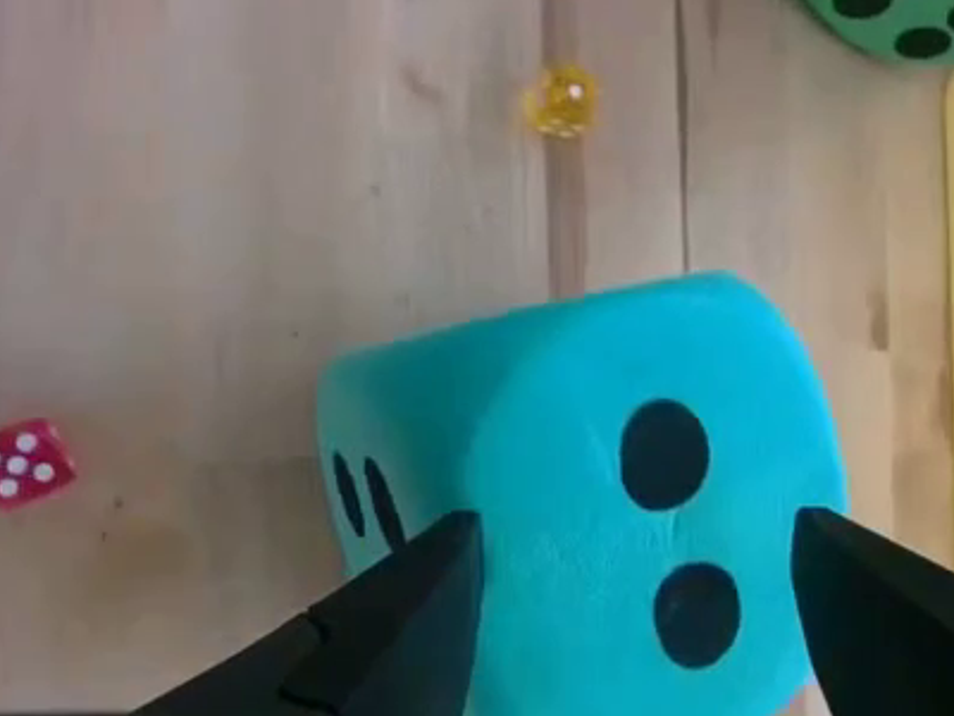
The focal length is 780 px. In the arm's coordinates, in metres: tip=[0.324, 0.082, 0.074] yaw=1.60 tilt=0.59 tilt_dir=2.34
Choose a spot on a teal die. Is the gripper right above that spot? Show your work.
Teal die: at (585, 571)
Spot straight below the gripper: (603, 546)
Error right in the image ≈ -0.003 m
Error up in the image ≈ -0.004 m
Image right, in the arm's axes = (cos(yaw), sin(yaw)) = (cos(1.60), sin(1.60)) = (-0.029, 1.000)
Image up, in the arm's axes = (-sin(yaw), cos(yaw)) = (-1.000, -0.029)
Move = error right × image right + error up × image up = -0.003 × (-0.029, 1.000) + (-0.004) × (-1.000, -0.029) = (0.004, -0.003) m
Goal = tip + move = (0.324, 0.082) + (0.004, -0.003) = (0.328, 0.079) m
Distance to move = √(0.004² + (-0.003)²) = 0.005 m
Lined up (within 0.02 m)? 0.005 < 0.02, so yes
